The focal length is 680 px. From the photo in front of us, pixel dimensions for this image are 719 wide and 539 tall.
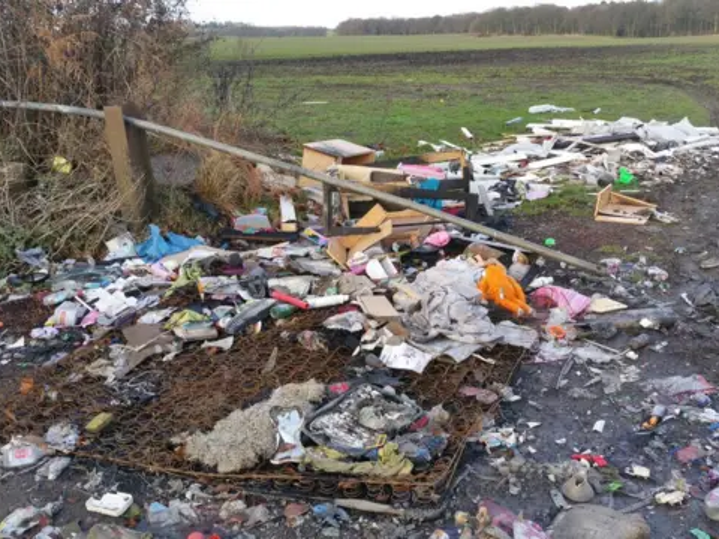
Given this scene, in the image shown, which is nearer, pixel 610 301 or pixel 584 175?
pixel 610 301

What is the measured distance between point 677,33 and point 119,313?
54.8 metres

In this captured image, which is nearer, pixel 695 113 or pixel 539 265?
pixel 539 265

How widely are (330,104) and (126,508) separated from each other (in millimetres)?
15576

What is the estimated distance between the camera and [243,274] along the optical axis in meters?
5.99

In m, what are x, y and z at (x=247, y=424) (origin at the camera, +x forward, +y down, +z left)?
(3.84, 0.86, 0.62)

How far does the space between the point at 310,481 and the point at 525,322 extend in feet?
7.91

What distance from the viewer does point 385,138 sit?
12844mm

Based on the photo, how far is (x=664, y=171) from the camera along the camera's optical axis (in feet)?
31.8

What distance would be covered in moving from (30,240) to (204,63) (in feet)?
12.2

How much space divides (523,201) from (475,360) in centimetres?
446

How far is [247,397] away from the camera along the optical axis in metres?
4.32

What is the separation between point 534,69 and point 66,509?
26712 millimetres

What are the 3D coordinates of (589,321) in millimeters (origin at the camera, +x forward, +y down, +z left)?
(5195, 401, -1784)

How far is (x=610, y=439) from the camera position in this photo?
12.4ft

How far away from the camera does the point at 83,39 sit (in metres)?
7.26

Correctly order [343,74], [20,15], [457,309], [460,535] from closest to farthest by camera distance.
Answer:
[460,535], [457,309], [20,15], [343,74]

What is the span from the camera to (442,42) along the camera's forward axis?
180 feet

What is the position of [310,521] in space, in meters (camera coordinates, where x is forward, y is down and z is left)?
(3.25, 1.20, 0.23)

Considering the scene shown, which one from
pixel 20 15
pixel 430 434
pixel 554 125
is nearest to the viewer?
pixel 430 434

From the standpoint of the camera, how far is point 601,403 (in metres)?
4.15

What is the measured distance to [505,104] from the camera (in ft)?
57.4

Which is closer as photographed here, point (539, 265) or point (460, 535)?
point (460, 535)
